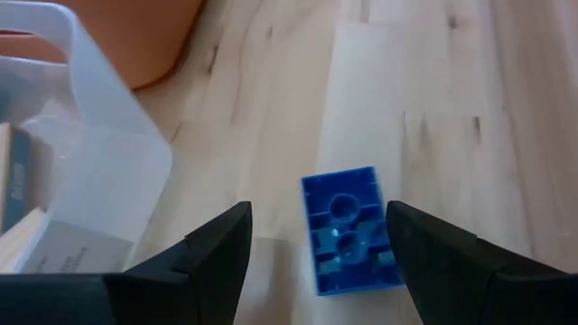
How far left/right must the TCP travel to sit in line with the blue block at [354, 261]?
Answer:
Right by 14 mm.
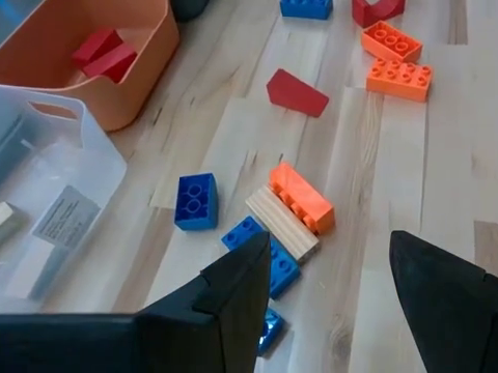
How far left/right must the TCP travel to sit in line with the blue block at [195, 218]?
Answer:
Left by 104 mm.
